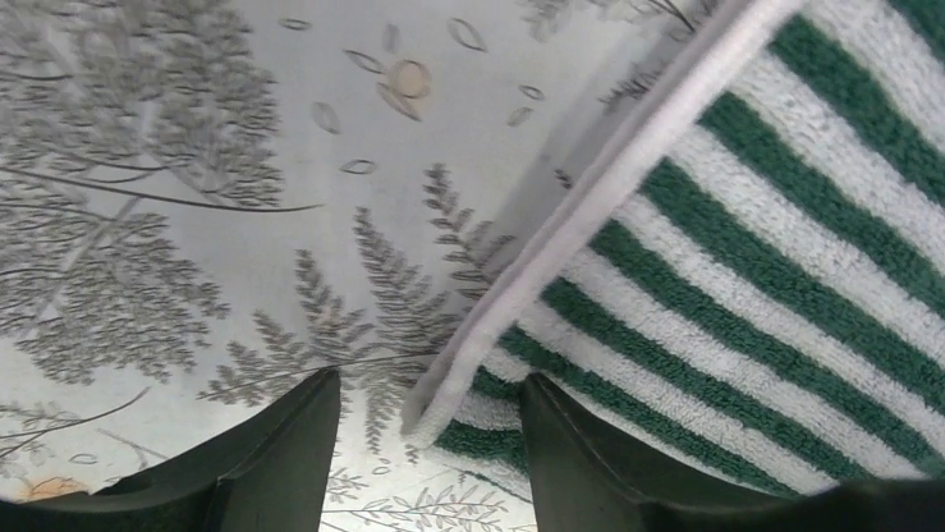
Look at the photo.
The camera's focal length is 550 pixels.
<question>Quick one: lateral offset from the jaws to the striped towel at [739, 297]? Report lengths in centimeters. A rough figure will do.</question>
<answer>8cm right</answer>
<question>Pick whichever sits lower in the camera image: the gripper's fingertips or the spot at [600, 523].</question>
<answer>the spot at [600, 523]</answer>
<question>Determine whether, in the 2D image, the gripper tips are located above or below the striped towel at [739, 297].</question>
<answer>below</answer>
